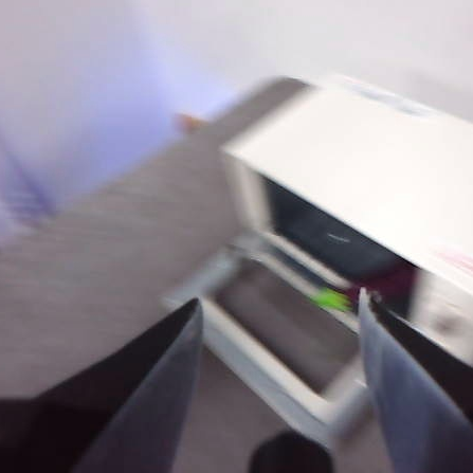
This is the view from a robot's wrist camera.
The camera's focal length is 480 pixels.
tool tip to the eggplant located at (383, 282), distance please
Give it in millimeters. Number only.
415

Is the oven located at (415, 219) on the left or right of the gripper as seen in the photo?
right

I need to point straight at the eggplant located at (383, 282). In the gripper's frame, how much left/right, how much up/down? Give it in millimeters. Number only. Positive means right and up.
(111, -187)

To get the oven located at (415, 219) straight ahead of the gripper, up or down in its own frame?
down

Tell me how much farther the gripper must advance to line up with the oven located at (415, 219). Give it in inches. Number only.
12.6

